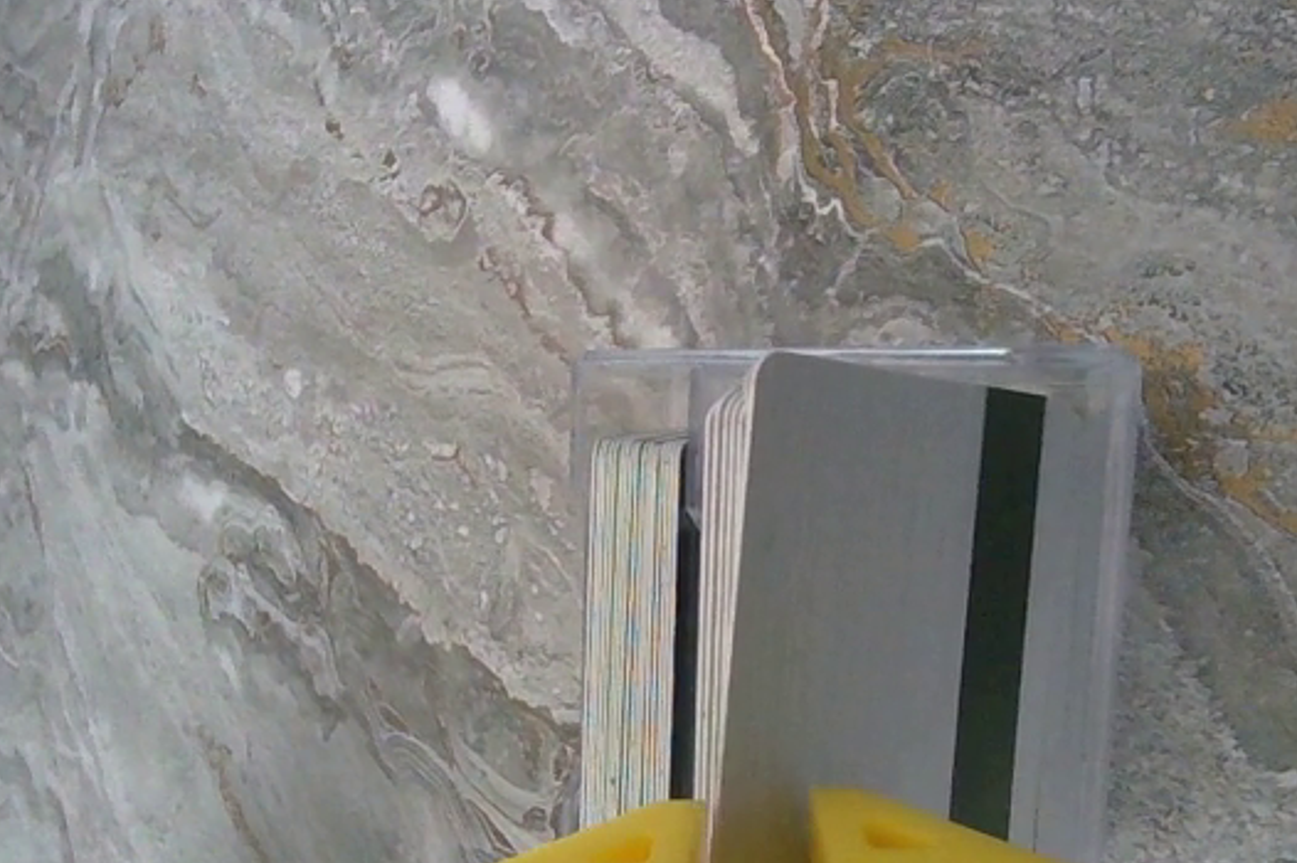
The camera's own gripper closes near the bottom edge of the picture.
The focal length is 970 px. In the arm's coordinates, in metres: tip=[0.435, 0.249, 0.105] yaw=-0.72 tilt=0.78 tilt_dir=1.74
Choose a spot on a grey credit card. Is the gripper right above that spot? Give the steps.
Grey credit card: pixel (856, 597)
Spot straight below the gripper: (758, 839)
Error right in the picture ≈ 0.006 m
Error up in the picture ≈ 0.023 m
Picture right, in the arm's axes = (cos(yaw), sin(yaw)) = (cos(-0.72), sin(-0.72)) = (0.752, -0.659)
Picture up, in the arm's axes = (-sin(yaw), cos(yaw)) = (0.659, 0.752)
Move = error right × picture right + error up × picture up = 0.006 × (0.752, -0.659) + 0.023 × (0.659, 0.752) = (0.020, 0.013) m
Target = tip + move = (0.435, 0.249) + (0.020, 0.013) = (0.455, 0.262) m
Length of the move = √(0.020² + 0.013²) = 0.024 m
Lined up (within 0.02 m)? 0.024 ≥ 0.02, so no
